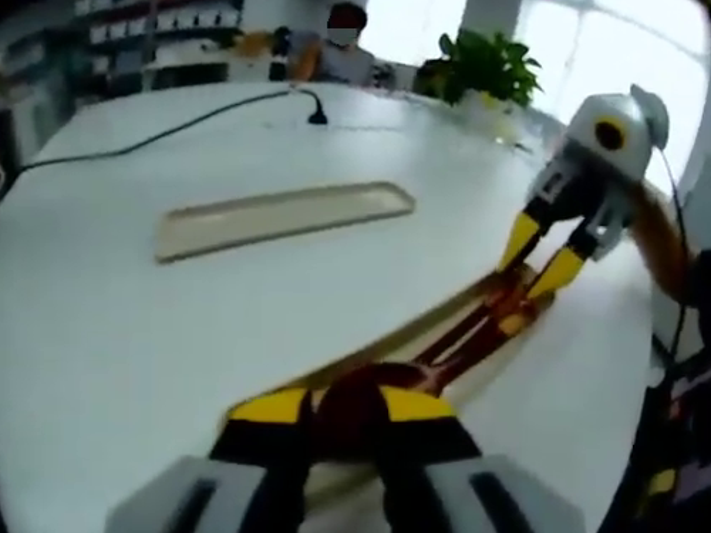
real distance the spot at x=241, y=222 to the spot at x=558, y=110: 2.630 m.
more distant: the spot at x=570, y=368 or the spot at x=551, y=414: The spot at x=570, y=368.
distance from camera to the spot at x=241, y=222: 0.224 m.
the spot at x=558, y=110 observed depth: 1.755 m.
